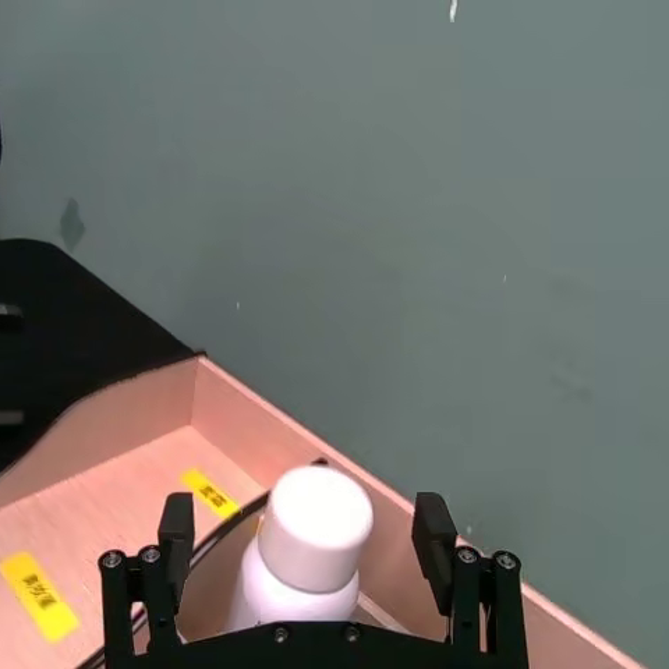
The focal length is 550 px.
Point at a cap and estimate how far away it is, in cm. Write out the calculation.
Pixel: (318, 514)
Endpoints: (293, 587), (335, 470)
Size in the image = √((335 - 293)² + (587 - 470)²) = 124 px
Physical size ≈ 4.0 cm
Depth = focal length · physical size / size in the image = 550 · 4.0 / 124 = 17.7 cm
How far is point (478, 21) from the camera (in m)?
0.341
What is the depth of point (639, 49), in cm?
29.0
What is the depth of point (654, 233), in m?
0.305
